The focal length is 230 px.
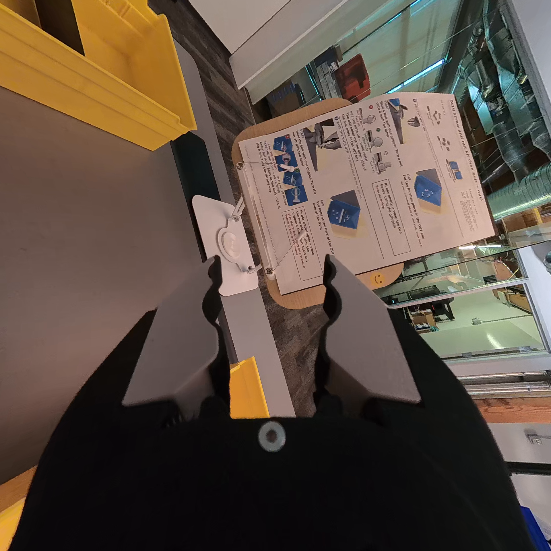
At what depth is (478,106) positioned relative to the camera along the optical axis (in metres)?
3.29

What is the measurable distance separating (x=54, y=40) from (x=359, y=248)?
17.02 inches

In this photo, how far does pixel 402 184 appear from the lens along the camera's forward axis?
0.39 metres

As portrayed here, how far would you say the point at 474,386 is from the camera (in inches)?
142.72

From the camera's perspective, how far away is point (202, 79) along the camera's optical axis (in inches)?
84.94

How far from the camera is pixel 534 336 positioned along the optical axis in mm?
3280

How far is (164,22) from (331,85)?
334.8 centimetres

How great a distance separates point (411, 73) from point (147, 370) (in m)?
6.03

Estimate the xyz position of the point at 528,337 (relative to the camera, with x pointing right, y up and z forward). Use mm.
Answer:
(3556, -868, 3246)

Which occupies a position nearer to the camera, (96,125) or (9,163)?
(9,163)

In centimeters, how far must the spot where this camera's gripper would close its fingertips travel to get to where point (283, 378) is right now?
52.3

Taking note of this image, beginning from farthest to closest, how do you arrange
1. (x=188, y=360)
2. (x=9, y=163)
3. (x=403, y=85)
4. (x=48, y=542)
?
1. (x=403, y=85)
2. (x=9, y=163)
3. (x=188, y=360)
4. (x=48, y=542)

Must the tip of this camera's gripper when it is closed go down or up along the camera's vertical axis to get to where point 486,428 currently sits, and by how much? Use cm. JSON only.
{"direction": "down", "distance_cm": 5.0}

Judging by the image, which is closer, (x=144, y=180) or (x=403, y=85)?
(x=144, y=180)

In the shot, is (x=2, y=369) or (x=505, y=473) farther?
(x=2, y=369)

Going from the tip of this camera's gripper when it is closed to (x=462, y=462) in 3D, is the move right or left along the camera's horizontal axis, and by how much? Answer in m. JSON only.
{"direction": "right", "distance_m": 0.042}

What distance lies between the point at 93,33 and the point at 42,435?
22.73 inches

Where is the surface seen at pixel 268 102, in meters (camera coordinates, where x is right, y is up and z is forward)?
(-0.111, 2.615, 3.502)

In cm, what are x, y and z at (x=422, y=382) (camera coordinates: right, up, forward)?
(4.1, -3.0, 6.5)

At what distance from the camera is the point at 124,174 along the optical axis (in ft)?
1.20

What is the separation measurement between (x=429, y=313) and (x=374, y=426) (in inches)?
232.27

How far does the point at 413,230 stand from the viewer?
38.2cm

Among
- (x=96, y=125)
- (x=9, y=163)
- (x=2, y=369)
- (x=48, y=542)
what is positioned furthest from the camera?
(x=96, y=125)

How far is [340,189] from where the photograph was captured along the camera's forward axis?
1.298 ft

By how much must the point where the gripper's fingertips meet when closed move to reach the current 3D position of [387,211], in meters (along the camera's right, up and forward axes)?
(0.188, 0.094, 0.232)

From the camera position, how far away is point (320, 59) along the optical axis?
2904mm

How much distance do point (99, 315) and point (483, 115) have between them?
193.96 inches
